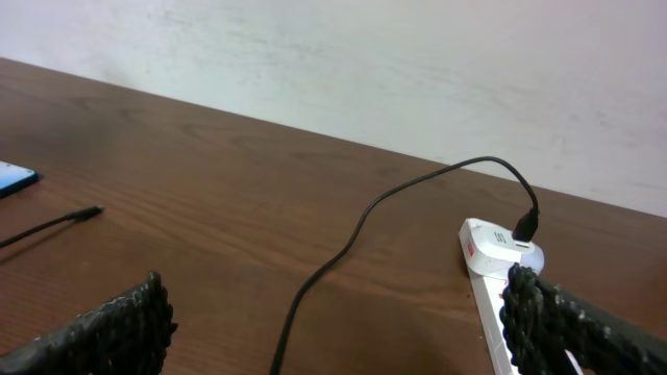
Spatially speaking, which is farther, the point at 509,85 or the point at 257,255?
the point at 509,85

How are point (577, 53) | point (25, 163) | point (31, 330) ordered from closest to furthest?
point (31, 330), point (25, 163), point (577, 53)

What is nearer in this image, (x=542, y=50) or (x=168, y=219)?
(x=168, y=219)

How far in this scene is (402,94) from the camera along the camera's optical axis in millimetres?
572

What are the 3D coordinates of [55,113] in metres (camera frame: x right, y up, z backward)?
(-0.443, 0.118, -0.540)

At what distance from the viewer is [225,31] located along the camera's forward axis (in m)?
0.569

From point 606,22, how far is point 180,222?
626 mm

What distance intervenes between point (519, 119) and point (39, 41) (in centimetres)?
88.4

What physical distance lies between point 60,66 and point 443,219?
0.757 meters

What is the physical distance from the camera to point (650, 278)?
40.1cm

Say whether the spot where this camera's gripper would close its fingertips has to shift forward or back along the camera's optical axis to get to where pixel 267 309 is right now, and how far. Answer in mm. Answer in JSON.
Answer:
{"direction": "forward", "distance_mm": 191}

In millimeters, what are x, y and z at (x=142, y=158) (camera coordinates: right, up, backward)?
(-258, 37, -461)

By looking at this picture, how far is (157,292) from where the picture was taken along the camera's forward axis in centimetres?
9.0

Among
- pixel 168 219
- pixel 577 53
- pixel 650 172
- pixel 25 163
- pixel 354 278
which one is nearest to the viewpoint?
pixel 354 278

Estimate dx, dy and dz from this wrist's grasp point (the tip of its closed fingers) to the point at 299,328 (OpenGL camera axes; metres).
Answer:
(-0.025, -0.081, -0.180)

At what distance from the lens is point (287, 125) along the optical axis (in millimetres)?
635

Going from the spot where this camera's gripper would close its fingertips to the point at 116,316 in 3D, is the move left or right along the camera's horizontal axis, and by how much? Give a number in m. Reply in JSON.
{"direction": "left", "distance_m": 0.048}

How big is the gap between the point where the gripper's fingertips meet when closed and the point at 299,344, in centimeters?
19.2

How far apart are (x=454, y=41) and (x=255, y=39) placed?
0.322 meters

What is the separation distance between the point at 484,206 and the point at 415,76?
0.235 m

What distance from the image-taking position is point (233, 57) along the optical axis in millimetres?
588

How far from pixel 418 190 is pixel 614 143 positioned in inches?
13.73

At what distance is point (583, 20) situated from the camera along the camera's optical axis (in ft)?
1.574

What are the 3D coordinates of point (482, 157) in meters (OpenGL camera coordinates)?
(0.266, 0.050, -0.592)

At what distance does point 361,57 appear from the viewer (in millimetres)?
554

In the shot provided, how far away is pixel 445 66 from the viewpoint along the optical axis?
54.0 cm

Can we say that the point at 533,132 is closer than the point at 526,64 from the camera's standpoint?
No
